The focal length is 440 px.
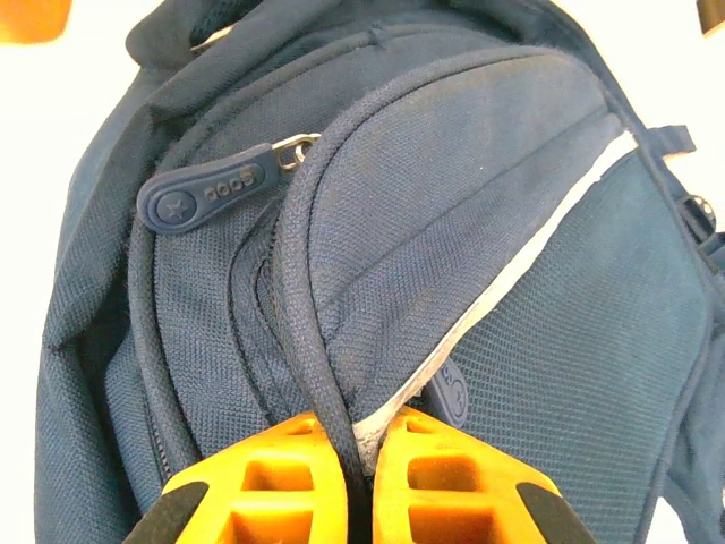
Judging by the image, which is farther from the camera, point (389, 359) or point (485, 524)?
point (389, 359)

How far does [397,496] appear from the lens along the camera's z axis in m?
0.06

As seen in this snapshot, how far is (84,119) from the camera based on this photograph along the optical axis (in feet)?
0.62

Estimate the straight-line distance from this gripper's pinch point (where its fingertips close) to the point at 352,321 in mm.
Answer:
27

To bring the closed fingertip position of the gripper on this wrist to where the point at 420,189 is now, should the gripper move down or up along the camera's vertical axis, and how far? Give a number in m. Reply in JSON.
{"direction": "up", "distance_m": 0.056}

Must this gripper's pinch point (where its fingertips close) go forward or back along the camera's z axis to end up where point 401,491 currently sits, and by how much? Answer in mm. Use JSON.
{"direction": "back", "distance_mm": 32}

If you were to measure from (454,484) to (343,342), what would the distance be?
0.03 metres

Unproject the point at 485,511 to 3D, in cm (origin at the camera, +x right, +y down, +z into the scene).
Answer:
(1.6, 3.2, 5.8)

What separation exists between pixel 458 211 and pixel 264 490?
0.08 m

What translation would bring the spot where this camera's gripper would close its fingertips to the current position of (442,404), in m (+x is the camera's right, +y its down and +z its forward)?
(0.016, -0.007, 0.002)

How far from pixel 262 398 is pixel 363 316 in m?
0.03

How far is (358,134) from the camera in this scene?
10.2cm

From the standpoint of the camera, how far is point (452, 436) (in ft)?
0.25

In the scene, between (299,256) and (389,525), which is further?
(299,256)

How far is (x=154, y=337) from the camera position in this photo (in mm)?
103

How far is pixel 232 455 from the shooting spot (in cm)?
7.1

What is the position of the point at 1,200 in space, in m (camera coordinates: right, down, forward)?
(-0.142, -0.028, 0.171)

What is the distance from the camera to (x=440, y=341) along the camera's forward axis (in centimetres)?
9.2

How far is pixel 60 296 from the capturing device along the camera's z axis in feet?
0.35

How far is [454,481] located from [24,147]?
0.20 metres

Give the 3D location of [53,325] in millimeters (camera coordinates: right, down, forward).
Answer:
(-76, 13, 106)

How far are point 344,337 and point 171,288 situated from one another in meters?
0.05

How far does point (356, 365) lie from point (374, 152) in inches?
1.95

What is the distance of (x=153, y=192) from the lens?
0.338 feet

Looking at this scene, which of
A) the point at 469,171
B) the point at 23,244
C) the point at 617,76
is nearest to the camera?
the point at 469,171

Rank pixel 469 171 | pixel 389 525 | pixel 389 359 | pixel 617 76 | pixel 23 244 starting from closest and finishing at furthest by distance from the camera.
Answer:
1. pixel 389 525
2. pixel 389 359
3. pixel 469 171
4. pixel 23 244
5. pixel 617 76

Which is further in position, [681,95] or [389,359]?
[681,95]
